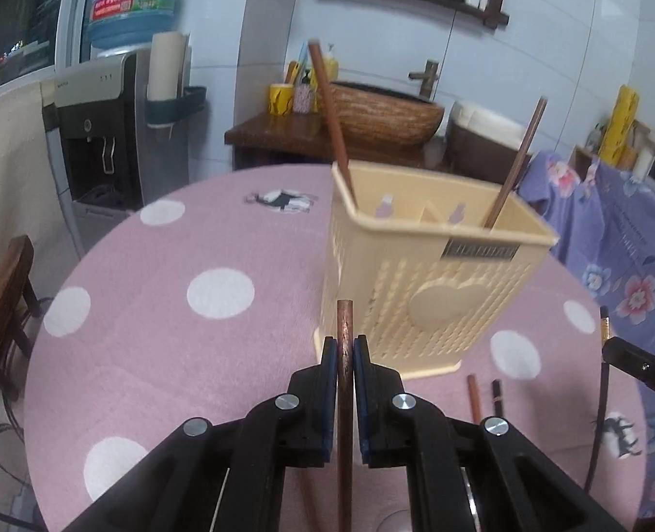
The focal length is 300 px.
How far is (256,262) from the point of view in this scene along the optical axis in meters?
0.33

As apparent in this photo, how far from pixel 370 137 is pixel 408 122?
0.11 meters

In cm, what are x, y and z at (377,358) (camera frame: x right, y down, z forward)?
(3.6, 6.7, 20.7)

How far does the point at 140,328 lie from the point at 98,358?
0.05m

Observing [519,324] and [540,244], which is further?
[519,324]

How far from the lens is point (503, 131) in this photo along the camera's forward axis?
1.841 ft

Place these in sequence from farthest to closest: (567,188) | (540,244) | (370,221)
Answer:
(567,188) → (540,244) → (370,221)

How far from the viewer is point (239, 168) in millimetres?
844

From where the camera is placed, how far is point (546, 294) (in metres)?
0.35

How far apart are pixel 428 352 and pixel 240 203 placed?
1.096 feet

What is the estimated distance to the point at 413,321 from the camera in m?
0.18

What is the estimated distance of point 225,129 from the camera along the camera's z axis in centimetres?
77.2

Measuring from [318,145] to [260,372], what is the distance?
2.016 feet

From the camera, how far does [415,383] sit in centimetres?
23.3

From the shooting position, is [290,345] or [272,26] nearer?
[290,345]

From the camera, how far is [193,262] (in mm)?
313

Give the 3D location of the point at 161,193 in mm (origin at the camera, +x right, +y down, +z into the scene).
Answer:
(-487, -209, 752)

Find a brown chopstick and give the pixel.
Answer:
(345,409)
